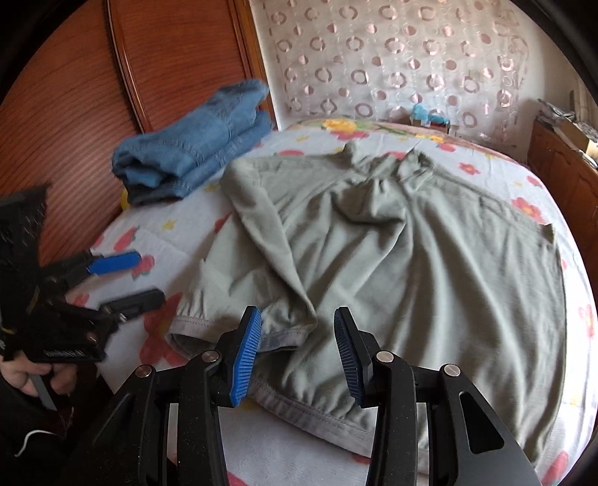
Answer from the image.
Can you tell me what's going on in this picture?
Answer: A greyish-green garment is spread out on a bed with a flowery sheet, next to some folded denim, with black gripper jaws in the foreground and a hand holding another gripper at the left.
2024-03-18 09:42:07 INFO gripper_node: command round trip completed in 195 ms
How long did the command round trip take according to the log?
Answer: 195 ms
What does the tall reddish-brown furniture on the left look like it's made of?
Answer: Wood, by the look of it
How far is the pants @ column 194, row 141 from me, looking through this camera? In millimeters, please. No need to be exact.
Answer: 338 millimetres
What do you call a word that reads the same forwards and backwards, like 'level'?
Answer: A word like that is called a palindrome.
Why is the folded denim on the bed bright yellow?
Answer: The folded denim is actually blue, not yellow.
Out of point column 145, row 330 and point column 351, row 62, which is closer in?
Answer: Point column 145, row 330
